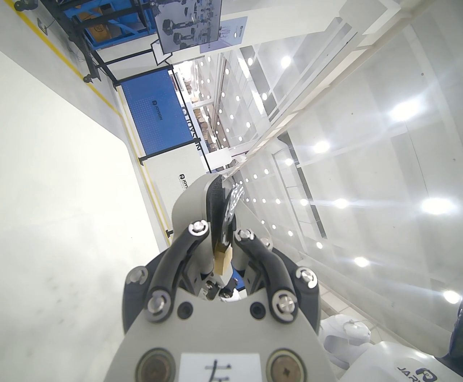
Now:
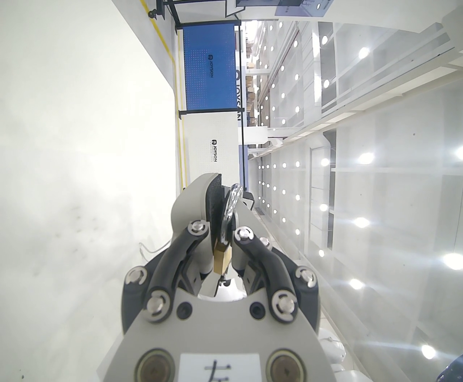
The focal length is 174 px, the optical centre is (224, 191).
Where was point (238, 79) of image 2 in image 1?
[186, 114]
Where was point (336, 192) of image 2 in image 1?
[309, 184]
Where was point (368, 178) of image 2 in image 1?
[330, 162]
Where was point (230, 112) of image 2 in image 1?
[188, 145]
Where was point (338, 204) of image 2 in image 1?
[315, 195]
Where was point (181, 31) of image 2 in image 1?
[119, 87]
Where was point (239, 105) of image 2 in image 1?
[195, 136]
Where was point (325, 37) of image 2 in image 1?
[249, 59]
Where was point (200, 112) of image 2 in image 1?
[160, 153]
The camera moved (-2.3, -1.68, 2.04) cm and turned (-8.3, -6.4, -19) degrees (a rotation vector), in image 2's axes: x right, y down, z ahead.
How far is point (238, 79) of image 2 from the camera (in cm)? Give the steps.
Match in image 1: (186, 114)
Lens distortion: small
With the camera's turn undone = (186, 114) rotated by (8.3, 6.4, 19) degrees = (237, 77)
Disparity in y = 77 - 79 = -2 px, too small to triangulate
Depth: about 277.3 cm
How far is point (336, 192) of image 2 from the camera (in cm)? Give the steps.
Match in image 1: (309, 184)
Lens distortion: small
With the camera's turn undone = (309, 184) rotated by (8.3, 6.4, 19) degrees = (336, 191)
Disparity in y = 191 - 192 = -1 px, too small to triangulate
Depth: about 461.8 cm
